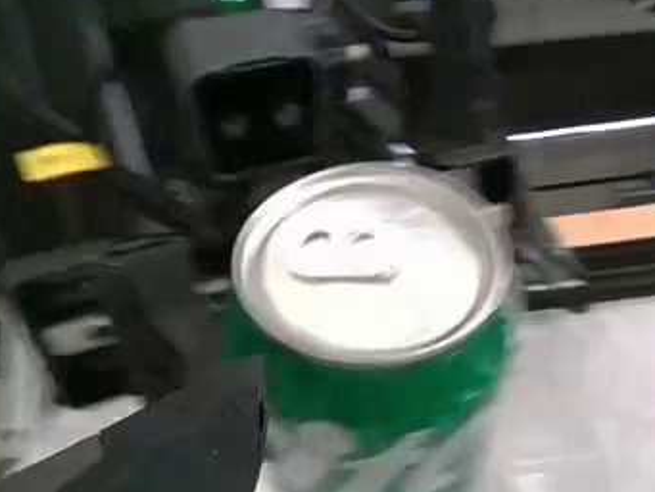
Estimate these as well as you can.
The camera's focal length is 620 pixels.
Operator: What's the distance from my viewpoint to the spot at (133,49)?
A: 58.8 centimetres B: 125.9 centimetres C: 27.5 centimetres
Robot: C
Operator: Can you tell how far the spot at (646,173) is from the camera?
A: 122.5 centimetres B: 258.3 centimetres
Robot: B
Operator: Find the distance between the spot at (563,391) and the camera.
A: 6.2 centimetres B: 22.3 centimetres C: 11.7 centimetres D: 42.6 centimetres
Robot: D
Operator: The spot at (6,66) and the spot at (600,170): which one is nearer to the camera?
A: the spot at (6,66) B: the spot at (600,170)
Robot: A
